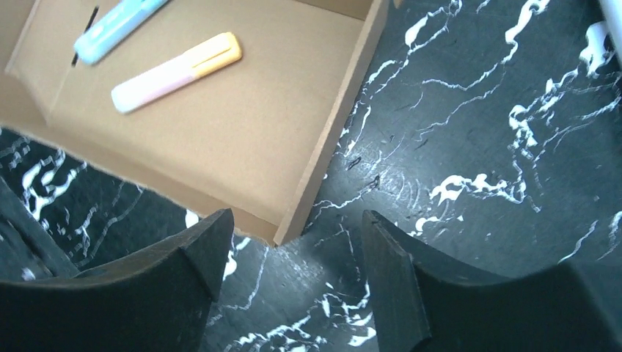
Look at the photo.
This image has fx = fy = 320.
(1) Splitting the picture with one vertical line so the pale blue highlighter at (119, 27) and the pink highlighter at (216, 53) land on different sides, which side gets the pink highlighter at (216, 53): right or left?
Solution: right
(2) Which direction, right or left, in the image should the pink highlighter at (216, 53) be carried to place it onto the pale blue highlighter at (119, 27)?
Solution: left
